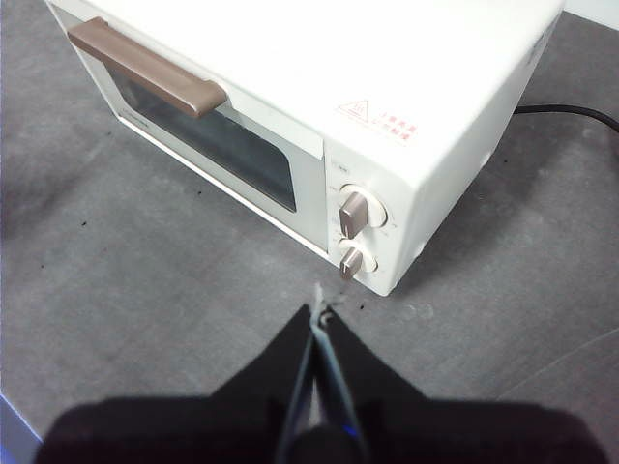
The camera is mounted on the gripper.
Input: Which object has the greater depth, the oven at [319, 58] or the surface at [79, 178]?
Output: The surface at [79, 178]
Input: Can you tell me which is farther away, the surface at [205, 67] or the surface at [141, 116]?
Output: The surface at [141, 116]
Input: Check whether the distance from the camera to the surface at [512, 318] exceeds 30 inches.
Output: No
